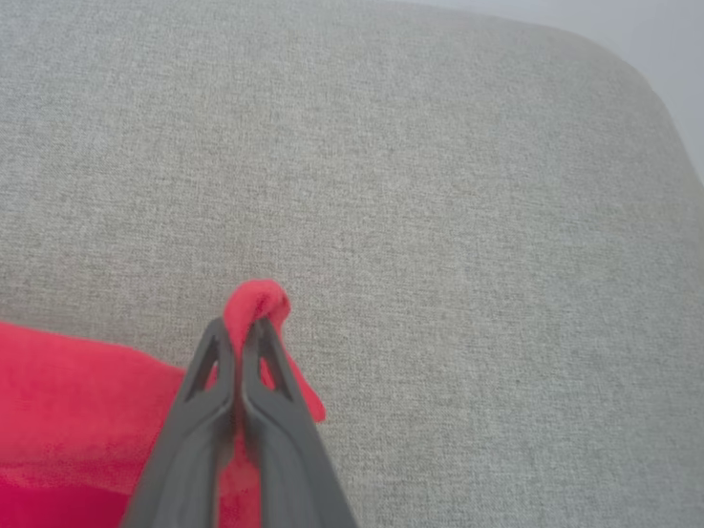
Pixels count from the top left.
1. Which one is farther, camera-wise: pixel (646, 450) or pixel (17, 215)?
pixel (646, 450)
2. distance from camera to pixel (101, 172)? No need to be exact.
around 190 millimetres
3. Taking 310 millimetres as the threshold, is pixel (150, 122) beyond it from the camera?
no
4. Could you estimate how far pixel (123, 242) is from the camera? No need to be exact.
around 177 millimetres
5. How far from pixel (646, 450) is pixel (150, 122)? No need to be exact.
around 260 millimetres
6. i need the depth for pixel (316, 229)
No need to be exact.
around 210 millimetres
